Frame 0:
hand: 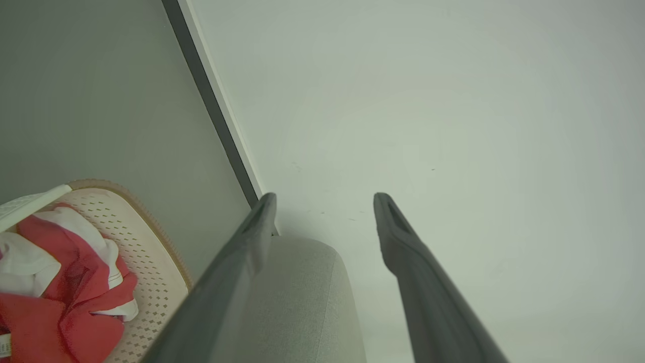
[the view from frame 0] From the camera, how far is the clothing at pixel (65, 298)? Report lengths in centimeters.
~29.5 cm
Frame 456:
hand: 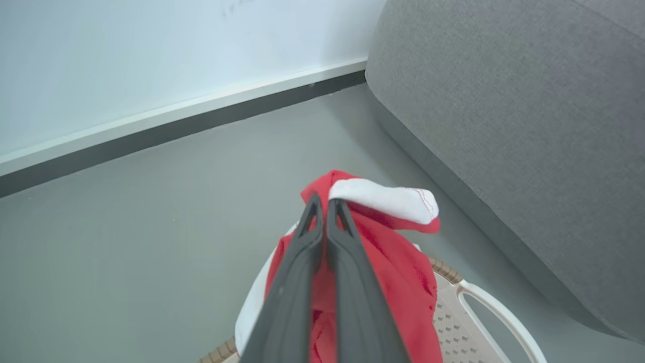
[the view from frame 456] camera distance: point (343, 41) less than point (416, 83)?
nope
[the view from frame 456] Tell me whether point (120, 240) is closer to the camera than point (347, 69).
yep
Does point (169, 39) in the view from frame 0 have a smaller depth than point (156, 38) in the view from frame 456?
nope
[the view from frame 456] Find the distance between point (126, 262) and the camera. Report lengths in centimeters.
~32.7 cm
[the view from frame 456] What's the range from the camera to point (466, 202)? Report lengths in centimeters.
~35.8 cm
